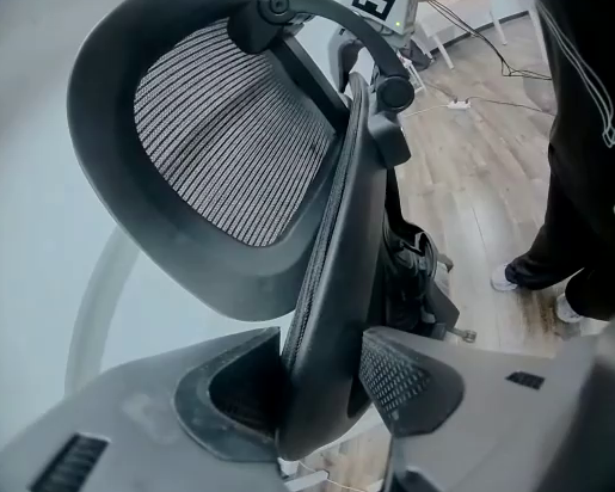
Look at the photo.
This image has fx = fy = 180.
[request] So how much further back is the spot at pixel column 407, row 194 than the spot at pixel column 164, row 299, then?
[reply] 39.3 cm.
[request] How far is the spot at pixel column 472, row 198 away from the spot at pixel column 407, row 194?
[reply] 50.0 cm.
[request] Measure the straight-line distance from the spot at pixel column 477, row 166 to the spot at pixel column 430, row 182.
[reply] 34.5 cm.
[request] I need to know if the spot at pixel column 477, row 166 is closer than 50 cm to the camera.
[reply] No.
